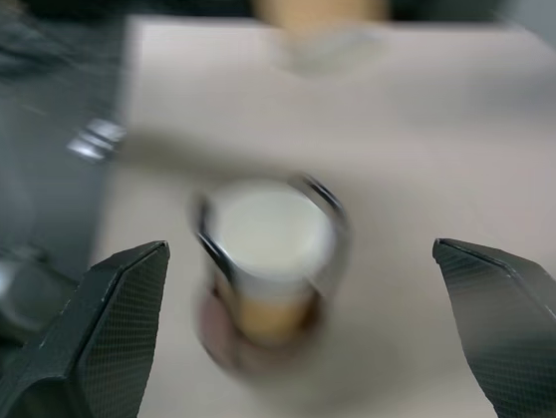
Please report the distance between the lens and the spot at pixel (129, 108).
The spot at pixel (129, 108) sits 47.9 centimeters from the camera.
From where this photo was taken, how far away is the spot at pixel (112, 185)?
The image puts the spot at pixel (112, 185) at a depth of 39.2 centimeters.
In this image, which is closer: the spot at pixel (79, 331) or the spot at pixel (7, 292)?
Weighing the spot at pixel (79, 331) against the spot at pixel (7, 292) for camera distance, the nearer is the spot at pixel (79, 331).
What's the additional depth of the spot at pixel (455, 280) compared with the spot at pixel (554, 337)?
Along the optical axis, the spot at pixel (455, 280) lies beyond the spot at pixel (554, 337) by 3.0 centimeters.
How far is the spot at pixel (554, 337) from the spot at pixel (79, 331)?
The 3D distance between the spot at pixel (554, 337) and the spot at pixel (79, 331) comes to 7.6 centimeters.
What depth would a depth sensor at the camera report for the spot at pixel (514, 370)?
The spot at pixel (514, 370) has a depth from the camera of 7.2 centimeters.
How far is the spot at pixel (514, 370) away from the spot at pixel (112, 185)?
The vector from the spot at pixel (514, 370) to the spot at pixel (112, 185) has a length of 38.7 centimeters.
Quick check: how far is the spot at pixel (7, 292) from the spot at pixel (455, 280)?
Straight-line distance, the spot at pixel (7, 292) to the spot at pixel (455, 280): 46.5 centimeters.
